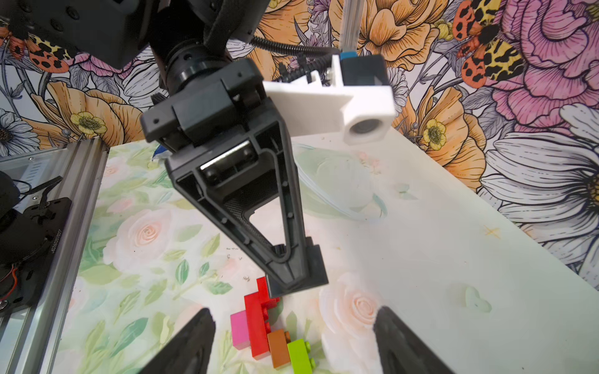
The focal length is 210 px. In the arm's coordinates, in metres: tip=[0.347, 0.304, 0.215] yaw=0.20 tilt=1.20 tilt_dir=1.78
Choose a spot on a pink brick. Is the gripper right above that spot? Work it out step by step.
Pink brick: pixel (240, 333)
Spot straight below the gripper: (296, 363)
Offset right in the image ~ -0.065 m
Offset up in the image ~ 0.025 m
Image right, in the arm's axes = (cos(yaw), sin(yaw)) = (cos(0.20), sin(0.20)) = (0.980, 0.199)
Image up, in the arm's axes = (-sin(yaw), cos(yaw)) = (-0.199, 0.980)
Move = offset right * image right + offset up * image up = -0.065 * (0.980, 0.199) + 0.025 * (-0.199, 0.980) = (-0.069, 0.012) m
New position = tip + move = (0.347, 0.304) + (-0.069, 0.012) = (0.278, 0.316) m
Distance to move = sqrt((-0.069)**2 + 0.012**2) = 0.070 m
Lined up (within 0.02 m)? 0.070 >= 0.02, so no
